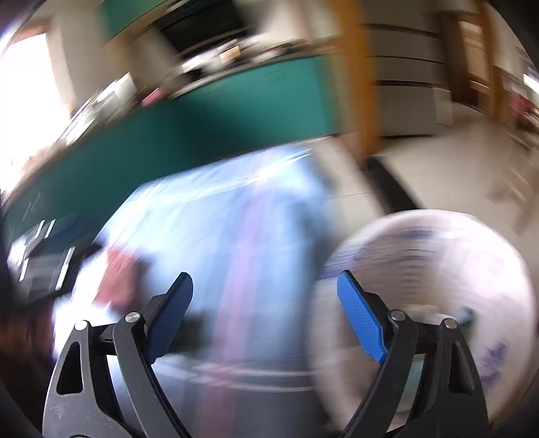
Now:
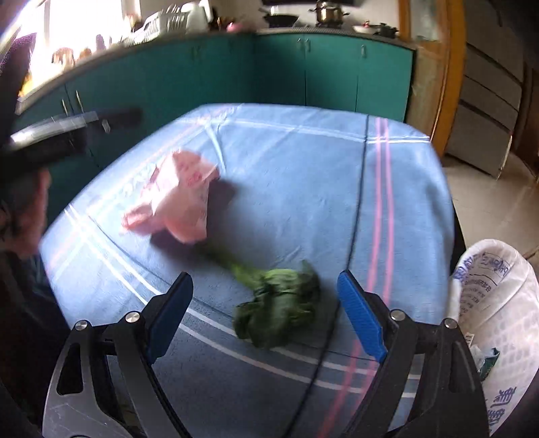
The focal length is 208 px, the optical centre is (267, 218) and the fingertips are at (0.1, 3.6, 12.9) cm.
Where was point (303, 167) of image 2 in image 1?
[191, 230]
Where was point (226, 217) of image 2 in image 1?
[141, 285]
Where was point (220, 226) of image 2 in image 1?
[139, 292]
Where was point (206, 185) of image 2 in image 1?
[127, 267]
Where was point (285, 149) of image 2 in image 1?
[182, 218]
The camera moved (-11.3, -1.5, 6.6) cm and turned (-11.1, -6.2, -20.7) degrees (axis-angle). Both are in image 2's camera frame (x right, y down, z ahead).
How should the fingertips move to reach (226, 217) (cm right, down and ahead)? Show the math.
Same point in image 1: (141, 285)
Lens distortion: too large to triangulate
Depth ≈ 19.2 cm
Right of the camera = (x − centre x) × depth ÷ focal length = (226 − 267) × 19.2 ÷ 208 = -3.8 cm
Down from the camera = (y − centre y) × depth ÷ focal length = (217 − 218) × 19.2 ÷ 208 = -0.1 cm
Offset = (right, down, depth) − fingertips = (-3.8, -0.1, 19.2) − (0.1, 3.6, 12.9) = (-3.9, -3.7, 6.3) cm
Would closing now pinch that exact spot? no
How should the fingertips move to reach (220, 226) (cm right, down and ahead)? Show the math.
Same point in image 1: (139, 292)
Lens distortion: too large to triangulate
Depth ≈ 18.6 cm
Right of the camera = (x − centre x) × depth ÷ focal length = (220 − 267) × 18.6 ÷ 208 = -4.2 cm
Down from the camera = (y − centre y) × depth ÷ focal length = (226 − 218) × 18.6 ÷ 208 = 0.7 cm
Offset = (right, down, depth) − fingertips = (-4.2, 0.7, 18.6) − (0.1, 3.6, 12.9) = (-4.3, -2.9, 5.7) cm
Would closing now pinch that exact spot? no
